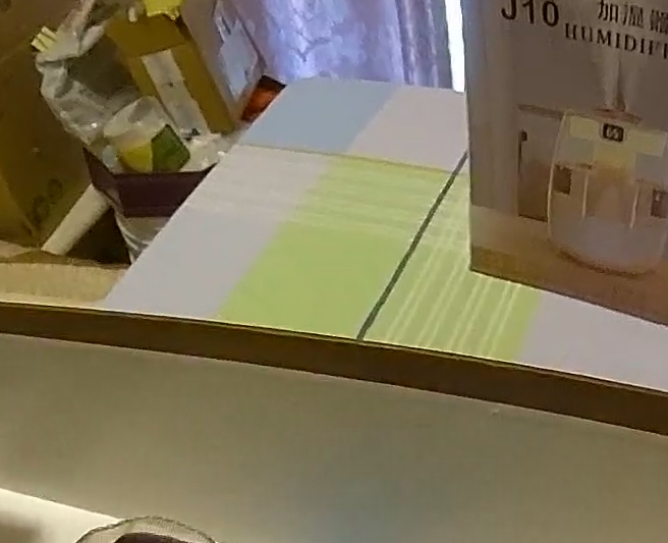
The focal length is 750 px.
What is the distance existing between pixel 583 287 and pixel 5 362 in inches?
10.12

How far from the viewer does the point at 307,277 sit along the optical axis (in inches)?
15.22

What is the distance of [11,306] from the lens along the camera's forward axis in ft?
0.690

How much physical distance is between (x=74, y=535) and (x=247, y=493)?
8.8 cm

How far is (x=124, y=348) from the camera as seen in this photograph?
0.207 m

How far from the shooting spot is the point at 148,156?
0.929 meters

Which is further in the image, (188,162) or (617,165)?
(188,162)

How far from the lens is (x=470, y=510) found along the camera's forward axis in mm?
208

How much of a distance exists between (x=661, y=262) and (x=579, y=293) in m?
0.047

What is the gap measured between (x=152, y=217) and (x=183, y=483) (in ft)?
2.561

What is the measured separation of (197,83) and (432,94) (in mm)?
469

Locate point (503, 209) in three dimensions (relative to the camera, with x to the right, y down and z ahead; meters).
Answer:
(0.079, -0.031, 0.349)

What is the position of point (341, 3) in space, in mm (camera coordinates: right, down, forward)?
(36, -521, 1423)

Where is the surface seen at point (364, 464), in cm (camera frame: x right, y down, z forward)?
(0.9, 5.3, 20.9)

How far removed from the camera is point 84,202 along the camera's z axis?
110.2 centimetres

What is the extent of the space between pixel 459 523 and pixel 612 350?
155 millimetres

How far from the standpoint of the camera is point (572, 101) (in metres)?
0.299

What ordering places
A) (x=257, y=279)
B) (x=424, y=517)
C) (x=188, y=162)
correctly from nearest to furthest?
1. (x=424, y=517)
2. (x=257, y=279)
3. (x=188, y=162)

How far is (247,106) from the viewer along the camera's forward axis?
3.328 ft

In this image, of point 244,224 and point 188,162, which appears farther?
point 188,162

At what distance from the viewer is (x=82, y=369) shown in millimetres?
219

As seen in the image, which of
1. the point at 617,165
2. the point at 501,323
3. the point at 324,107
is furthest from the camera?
the point at 324,107
